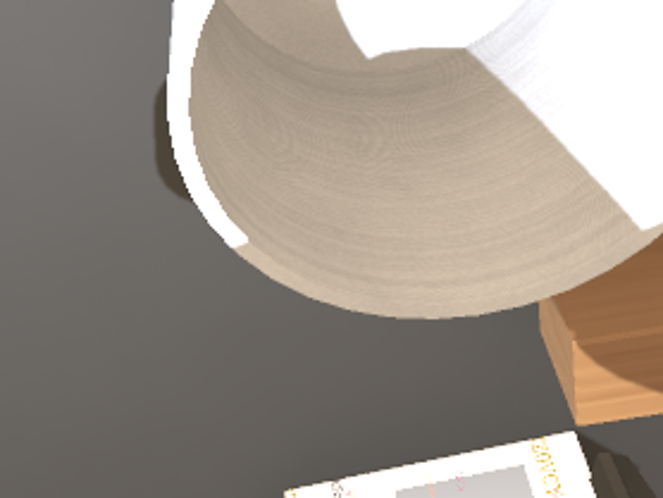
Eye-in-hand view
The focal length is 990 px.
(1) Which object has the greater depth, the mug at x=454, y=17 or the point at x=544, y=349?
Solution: the point at x=544, y=349
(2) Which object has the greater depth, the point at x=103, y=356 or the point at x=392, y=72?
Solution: the point at x=103, y=356
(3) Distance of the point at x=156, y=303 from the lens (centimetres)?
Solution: 27.3 centimetres
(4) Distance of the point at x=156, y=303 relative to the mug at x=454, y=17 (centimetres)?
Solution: 11.3 centimetres
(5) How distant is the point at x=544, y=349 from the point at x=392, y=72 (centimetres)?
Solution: 10.8 centimetres
